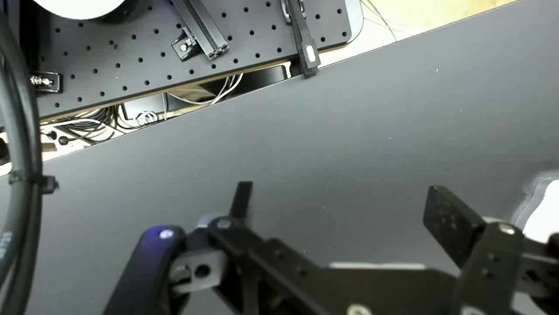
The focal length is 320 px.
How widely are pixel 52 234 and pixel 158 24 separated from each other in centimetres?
32.2

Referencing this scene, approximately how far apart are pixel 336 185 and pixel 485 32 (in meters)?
0.30

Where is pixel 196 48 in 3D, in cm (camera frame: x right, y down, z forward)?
(-11.4, -14.9, 43.2)

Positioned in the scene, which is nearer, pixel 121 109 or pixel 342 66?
pixel 342 66

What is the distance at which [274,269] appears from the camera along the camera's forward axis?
86 mm

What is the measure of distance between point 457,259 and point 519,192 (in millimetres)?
446

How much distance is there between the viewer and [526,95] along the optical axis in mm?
463

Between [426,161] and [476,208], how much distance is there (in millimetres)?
106

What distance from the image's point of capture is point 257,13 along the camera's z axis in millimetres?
435

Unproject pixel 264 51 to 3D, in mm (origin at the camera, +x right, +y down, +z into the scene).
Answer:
(-23, -147, 438)

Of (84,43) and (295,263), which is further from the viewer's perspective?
(84,43)

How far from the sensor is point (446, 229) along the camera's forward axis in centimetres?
14.1

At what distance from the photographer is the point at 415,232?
1.555 feet

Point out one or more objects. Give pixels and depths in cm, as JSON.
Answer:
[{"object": "black perforated board", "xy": [153, 65], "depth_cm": 43.3}]

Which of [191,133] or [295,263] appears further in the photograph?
[191,133]

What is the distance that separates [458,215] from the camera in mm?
132

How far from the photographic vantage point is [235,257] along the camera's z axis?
9.8cm

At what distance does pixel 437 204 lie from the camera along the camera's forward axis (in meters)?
0.15
